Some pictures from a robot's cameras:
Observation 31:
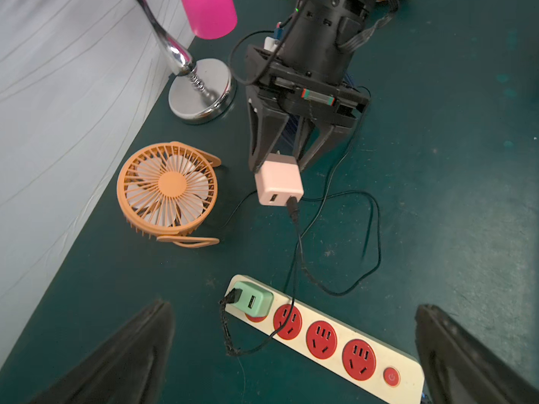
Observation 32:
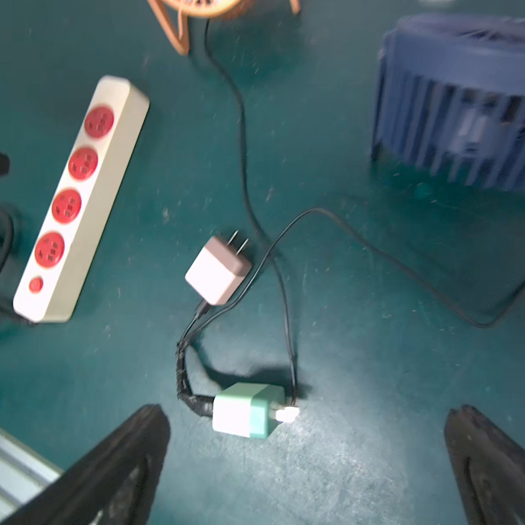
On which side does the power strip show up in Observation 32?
left

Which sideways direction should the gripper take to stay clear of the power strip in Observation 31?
left

